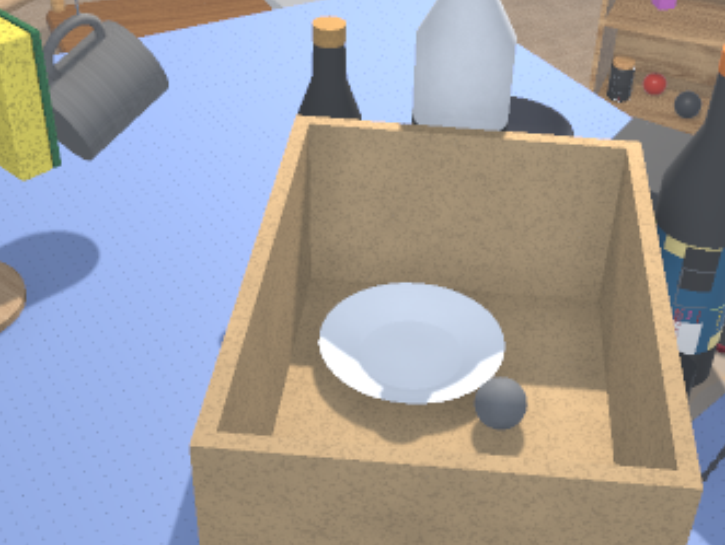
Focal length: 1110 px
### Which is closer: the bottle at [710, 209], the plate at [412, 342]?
The bottle

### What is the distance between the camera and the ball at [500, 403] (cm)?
87.6 centimetres

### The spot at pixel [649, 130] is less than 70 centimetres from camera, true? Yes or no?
No

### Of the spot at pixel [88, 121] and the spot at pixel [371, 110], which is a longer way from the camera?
The spot at pixel [371, 110]

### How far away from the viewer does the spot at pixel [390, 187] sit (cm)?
99.1 centimetres

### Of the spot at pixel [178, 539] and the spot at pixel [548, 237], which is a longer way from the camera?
The spot at pixel [548, 237]

